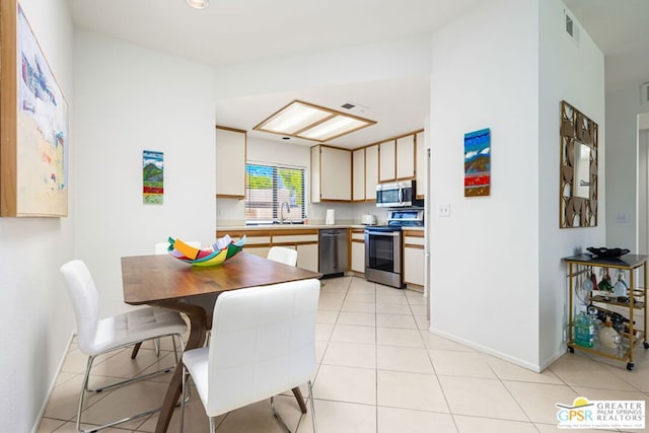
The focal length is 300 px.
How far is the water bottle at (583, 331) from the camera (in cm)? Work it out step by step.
Edge pixels: (583, 312), (583, 347)
Real size ≈ 26.0 cm
Size in pixels = 347 - 312 = 35 px
Distance = focal length · real size / size in pixels = 300 · 26.0 / 35 = 222.9 cm
